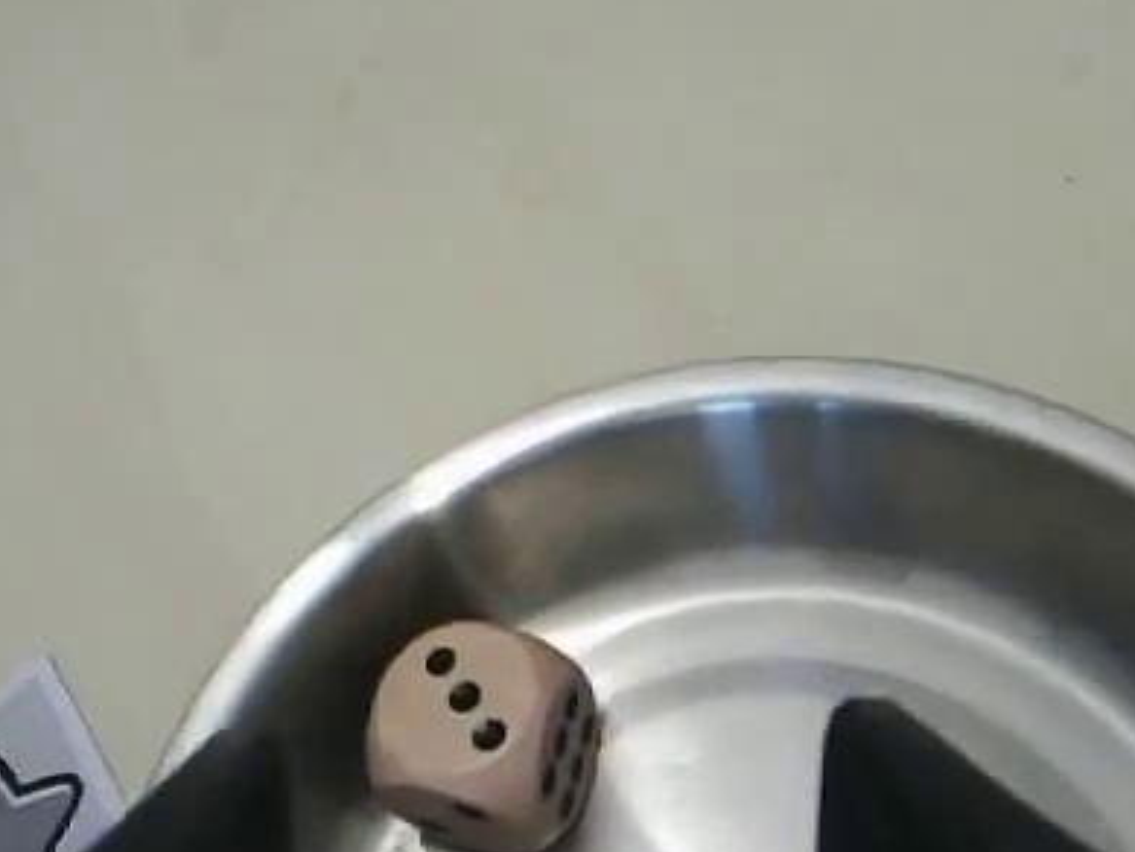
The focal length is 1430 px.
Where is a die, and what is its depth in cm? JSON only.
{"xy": [482, 716], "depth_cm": 22.3}
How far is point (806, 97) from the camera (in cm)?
31.6
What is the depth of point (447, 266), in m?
0.317
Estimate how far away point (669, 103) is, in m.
0.326
